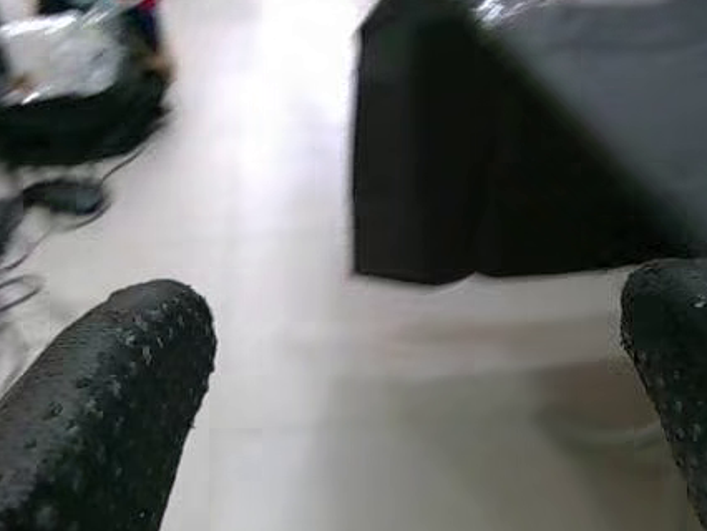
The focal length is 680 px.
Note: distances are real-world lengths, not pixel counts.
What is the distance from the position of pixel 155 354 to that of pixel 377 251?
2.984 ft

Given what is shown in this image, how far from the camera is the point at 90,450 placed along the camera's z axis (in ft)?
0.217

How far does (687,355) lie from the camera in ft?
0.275

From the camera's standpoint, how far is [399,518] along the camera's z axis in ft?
2.887

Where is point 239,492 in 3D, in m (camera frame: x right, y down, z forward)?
(-0.150, 0.302, 0.915)

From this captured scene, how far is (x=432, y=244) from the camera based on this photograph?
0.931m

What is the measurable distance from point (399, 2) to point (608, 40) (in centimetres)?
30.7

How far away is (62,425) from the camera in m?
0.066

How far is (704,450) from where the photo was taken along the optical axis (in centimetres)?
8.0

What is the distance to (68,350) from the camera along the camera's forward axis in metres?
0.077

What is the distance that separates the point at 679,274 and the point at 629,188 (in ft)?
0.964

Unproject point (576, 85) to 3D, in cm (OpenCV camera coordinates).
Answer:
(14.9, -12.0, 44.2)

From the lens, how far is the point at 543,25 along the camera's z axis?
1.766 feet

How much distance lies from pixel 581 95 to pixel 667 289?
374 mm

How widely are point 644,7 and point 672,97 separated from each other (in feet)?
0.677

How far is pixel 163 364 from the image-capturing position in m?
0.084

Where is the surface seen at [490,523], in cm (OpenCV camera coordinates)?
(17.6, 33.1, 87.0)
